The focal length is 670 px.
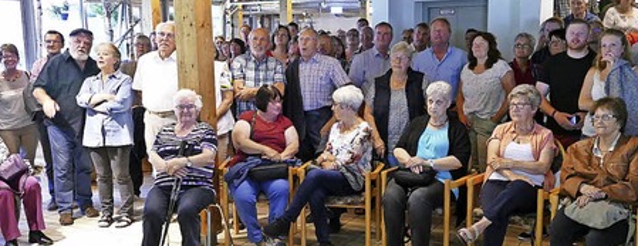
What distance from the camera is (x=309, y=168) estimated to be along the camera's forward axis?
420cm

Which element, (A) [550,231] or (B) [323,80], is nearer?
(A) [550,231]

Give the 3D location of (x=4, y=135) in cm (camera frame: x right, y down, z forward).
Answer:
(-242, 10, 520)

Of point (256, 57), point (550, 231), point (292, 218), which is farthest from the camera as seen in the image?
point (256, 57)

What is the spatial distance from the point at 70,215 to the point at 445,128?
2887 millimetres

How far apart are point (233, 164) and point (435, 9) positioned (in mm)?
3332

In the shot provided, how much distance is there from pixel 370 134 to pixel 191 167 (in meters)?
1.11

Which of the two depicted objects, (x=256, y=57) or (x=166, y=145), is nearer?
(x=166, y=145)

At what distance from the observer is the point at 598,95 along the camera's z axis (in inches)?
149

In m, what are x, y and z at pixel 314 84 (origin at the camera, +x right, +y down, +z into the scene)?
(-0.03, -0.26, 4.62)

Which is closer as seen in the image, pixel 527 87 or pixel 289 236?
pixel 527 87

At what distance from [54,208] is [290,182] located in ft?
7.70

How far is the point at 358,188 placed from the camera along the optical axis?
407 cm

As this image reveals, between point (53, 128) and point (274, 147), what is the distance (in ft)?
6.02

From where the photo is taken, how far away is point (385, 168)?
14.0ft

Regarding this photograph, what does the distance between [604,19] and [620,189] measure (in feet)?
8.66

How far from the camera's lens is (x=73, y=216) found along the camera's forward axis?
518 cm

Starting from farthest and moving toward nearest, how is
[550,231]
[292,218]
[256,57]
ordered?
[256,57] → [292,218] → [550,231]

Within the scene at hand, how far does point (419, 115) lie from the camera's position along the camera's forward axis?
4.32 m

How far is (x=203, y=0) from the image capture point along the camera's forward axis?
419cm

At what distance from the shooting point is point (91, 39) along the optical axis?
5.10 m

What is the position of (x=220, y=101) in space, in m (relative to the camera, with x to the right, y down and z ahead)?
(-0.69, -0.15, 4.75)

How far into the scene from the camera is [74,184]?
5.28m
